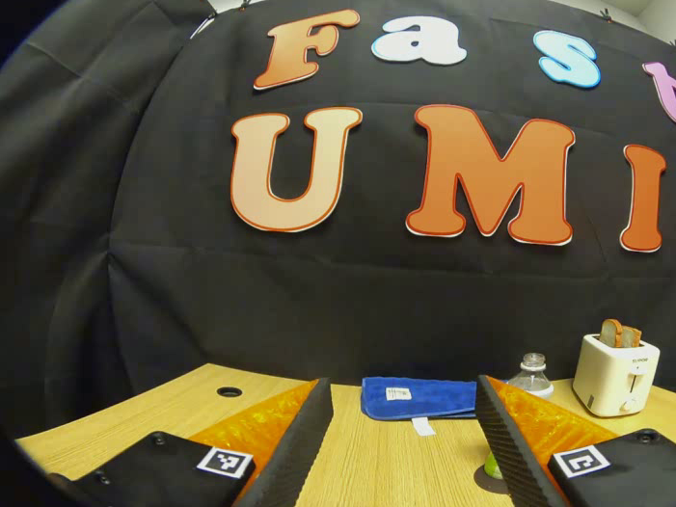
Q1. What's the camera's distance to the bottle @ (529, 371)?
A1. about 25.4 centimeters

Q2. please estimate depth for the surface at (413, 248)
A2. about 58.7 centimeters

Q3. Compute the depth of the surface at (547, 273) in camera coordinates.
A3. about 51.5 centimeters

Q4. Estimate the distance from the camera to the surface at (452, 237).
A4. about 56.5 centimeters

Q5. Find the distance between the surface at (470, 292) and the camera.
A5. about 56.5 centimeters

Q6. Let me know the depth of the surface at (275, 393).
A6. about 57.8 centimeters

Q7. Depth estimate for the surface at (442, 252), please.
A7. about 57.3 centimeters

